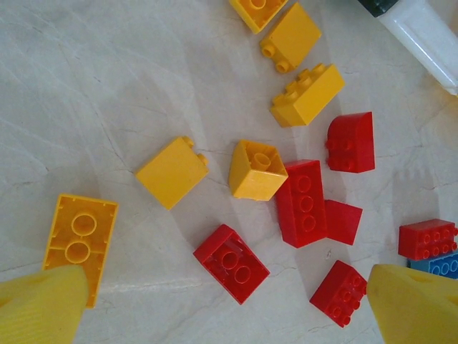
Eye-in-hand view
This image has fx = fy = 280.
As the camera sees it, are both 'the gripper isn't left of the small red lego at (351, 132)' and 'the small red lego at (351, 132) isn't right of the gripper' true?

No.

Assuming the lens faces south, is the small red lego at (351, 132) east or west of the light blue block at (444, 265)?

East.

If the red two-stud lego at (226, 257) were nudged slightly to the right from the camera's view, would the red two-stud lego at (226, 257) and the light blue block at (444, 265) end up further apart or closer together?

Closer together.

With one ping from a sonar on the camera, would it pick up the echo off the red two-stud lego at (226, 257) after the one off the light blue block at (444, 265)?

No.

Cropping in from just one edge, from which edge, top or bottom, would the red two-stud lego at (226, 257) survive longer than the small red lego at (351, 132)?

Top.

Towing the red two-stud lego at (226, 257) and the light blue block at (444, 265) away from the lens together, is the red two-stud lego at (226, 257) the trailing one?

Yes.

